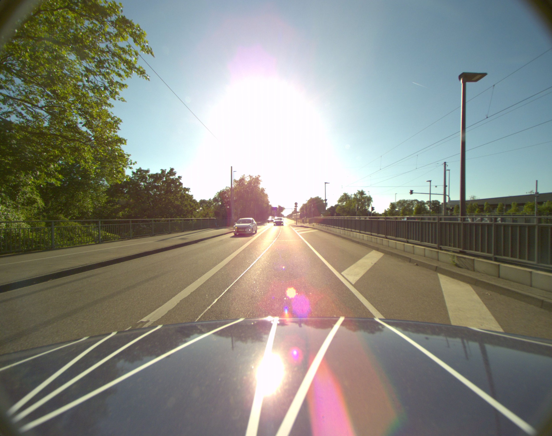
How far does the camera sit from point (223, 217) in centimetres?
3430

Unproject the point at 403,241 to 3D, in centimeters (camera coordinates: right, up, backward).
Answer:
(469, -81, -721)

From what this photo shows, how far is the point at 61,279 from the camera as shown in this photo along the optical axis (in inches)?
217

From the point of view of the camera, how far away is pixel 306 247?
9.95 meters

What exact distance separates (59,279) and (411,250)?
422 inches

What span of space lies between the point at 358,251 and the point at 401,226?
78.6 inches

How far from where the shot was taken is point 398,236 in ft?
24.4

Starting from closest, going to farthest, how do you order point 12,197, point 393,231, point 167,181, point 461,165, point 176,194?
point 461,165 → point 393,231 → point 12,197 → point 167,181 → point 176,194

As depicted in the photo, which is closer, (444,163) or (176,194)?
(176,194)

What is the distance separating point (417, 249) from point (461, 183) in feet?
8.18

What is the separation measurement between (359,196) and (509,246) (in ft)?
237

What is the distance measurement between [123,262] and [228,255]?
3885 mm

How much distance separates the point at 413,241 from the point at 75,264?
463 inches

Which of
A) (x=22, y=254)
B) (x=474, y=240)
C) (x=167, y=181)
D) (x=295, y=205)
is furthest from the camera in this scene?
(x=295, y=205)

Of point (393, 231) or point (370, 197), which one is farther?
point (370, 197)

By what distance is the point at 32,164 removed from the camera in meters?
7.70

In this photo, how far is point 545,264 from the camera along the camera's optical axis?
3266 mm

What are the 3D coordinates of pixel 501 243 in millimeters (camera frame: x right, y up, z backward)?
(4560, -472, -3931)

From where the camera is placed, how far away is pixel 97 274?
6.26m

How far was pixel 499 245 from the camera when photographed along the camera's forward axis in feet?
13.1

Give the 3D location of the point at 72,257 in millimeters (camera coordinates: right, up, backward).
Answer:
(-8270, -1503, -7852)

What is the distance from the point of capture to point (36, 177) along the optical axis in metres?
8.71

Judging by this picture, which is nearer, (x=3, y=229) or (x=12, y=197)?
(x=3, y=229)
